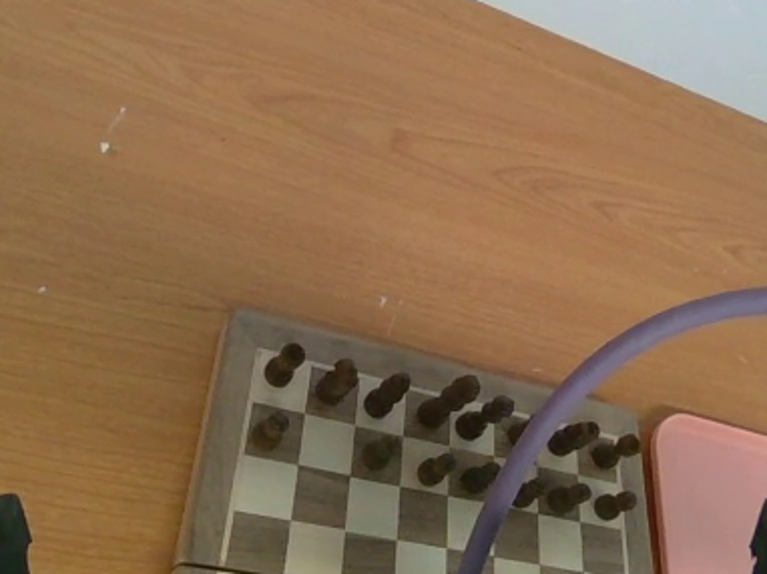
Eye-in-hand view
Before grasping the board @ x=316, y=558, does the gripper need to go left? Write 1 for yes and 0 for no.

1

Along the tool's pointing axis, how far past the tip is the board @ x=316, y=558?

Around 23.4 cm.

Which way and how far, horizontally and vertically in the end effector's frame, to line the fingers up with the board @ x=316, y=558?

Left: 3.9 cm, then down: 24.0 cm.

